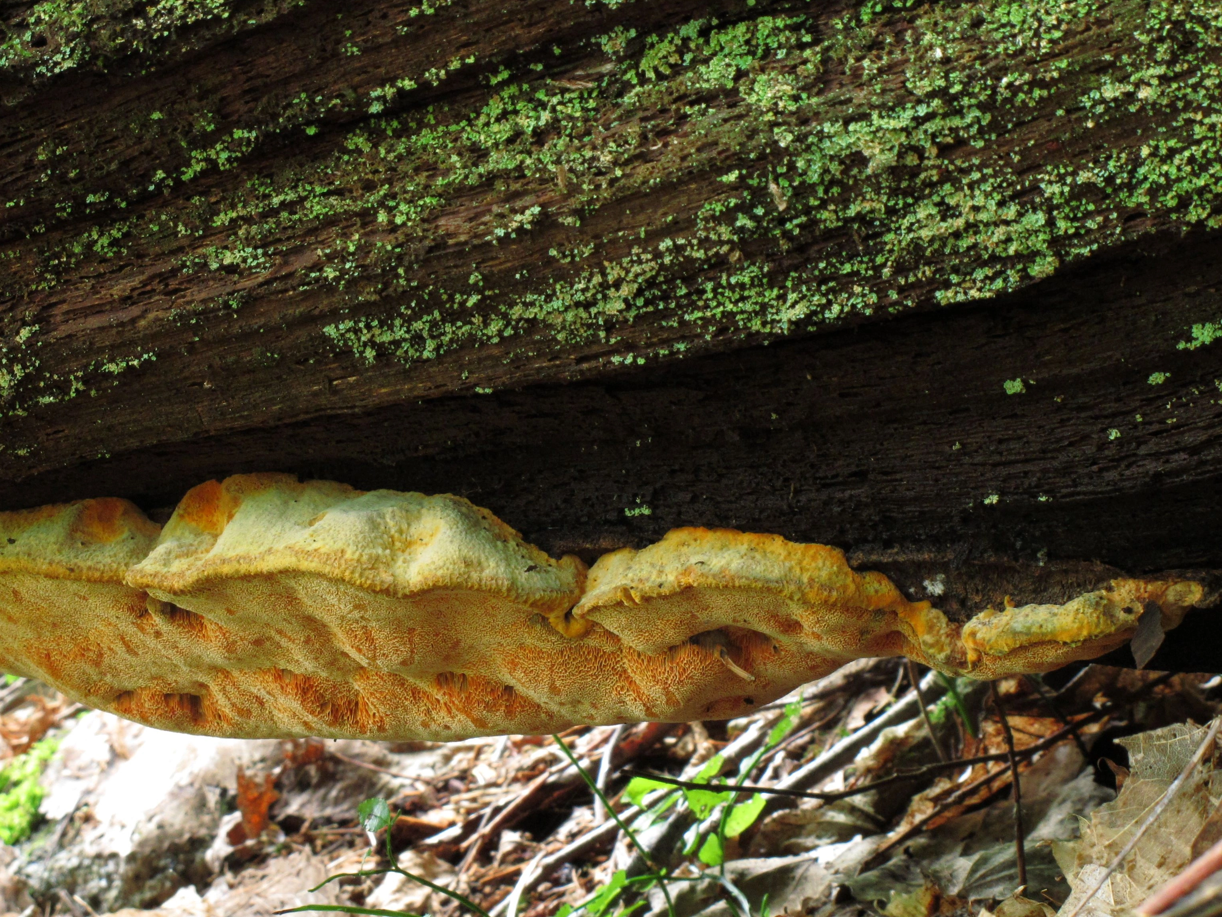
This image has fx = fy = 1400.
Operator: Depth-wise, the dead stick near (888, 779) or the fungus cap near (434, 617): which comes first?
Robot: The fungus cap
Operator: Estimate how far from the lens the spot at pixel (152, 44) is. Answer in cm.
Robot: Around 20.3 centimeters
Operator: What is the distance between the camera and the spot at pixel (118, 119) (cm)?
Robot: Around 20.9 centimeters
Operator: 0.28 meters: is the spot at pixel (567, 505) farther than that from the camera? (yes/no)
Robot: No
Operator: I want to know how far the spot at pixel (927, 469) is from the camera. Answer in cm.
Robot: Around 20.0 centimeters
